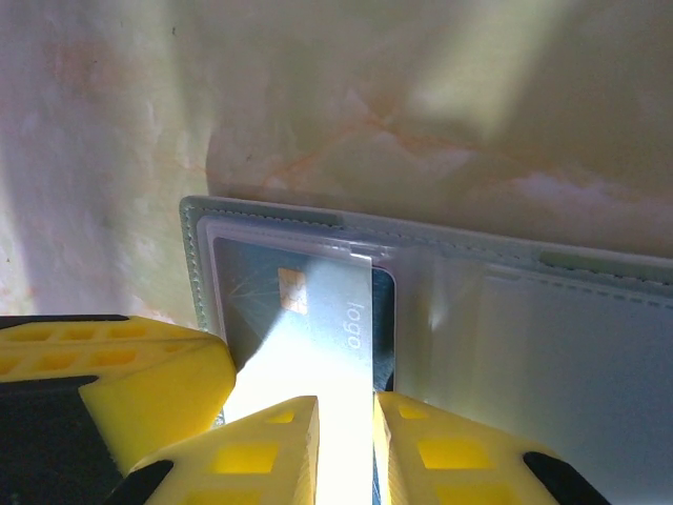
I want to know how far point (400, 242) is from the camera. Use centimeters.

8 cm

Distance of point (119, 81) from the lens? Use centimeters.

14 cm

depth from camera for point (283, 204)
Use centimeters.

11 cm

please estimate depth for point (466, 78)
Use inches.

3 in

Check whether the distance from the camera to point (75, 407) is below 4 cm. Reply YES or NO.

NO

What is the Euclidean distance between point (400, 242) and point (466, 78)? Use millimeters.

33 mm

